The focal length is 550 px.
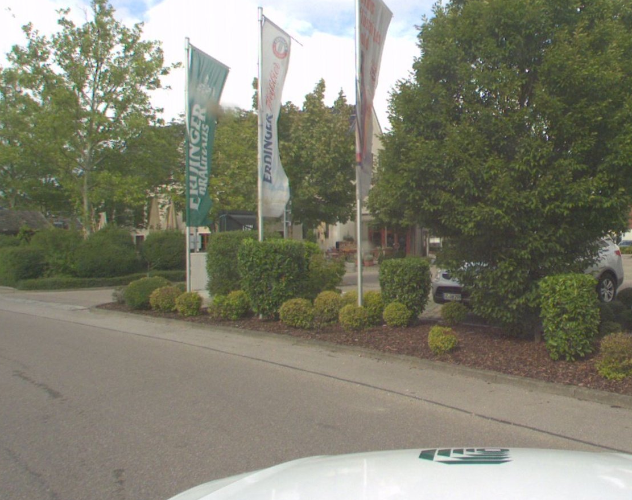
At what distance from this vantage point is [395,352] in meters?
7.45

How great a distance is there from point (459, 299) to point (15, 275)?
19.8m

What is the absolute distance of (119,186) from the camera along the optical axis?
106 ft

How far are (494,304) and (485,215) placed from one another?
1.49 m

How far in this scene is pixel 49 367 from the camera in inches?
342

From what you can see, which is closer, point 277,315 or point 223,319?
point 277,315

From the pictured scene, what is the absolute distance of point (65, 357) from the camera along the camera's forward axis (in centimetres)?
943

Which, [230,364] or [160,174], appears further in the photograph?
[160,174]

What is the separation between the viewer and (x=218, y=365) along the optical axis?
8.05m

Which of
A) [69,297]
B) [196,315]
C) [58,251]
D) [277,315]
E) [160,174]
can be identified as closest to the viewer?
[277,315]

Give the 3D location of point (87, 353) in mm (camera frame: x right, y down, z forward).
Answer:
(-3276, 1546, 9657)

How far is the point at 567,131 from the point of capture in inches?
233

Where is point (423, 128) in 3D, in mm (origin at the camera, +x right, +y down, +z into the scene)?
(1354, -1467, 6651)

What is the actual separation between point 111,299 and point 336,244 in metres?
26.5

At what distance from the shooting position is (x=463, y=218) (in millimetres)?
6068

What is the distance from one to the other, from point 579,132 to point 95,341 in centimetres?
890

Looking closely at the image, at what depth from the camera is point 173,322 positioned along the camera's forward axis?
12.5 m

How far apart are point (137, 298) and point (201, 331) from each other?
3.55m

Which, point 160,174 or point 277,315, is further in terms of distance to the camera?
point 160,174

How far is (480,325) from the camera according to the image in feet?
29.7

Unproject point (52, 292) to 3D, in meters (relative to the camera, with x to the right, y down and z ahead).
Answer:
(-9.36, 1.54, 24.07)

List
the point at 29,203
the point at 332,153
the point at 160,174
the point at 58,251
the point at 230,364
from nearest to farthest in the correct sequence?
the point at 230,364 < the point at 332,153 < the point at 58,251 < the point at 160,174 < the point at 29,203

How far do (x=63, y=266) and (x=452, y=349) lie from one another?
20.5m
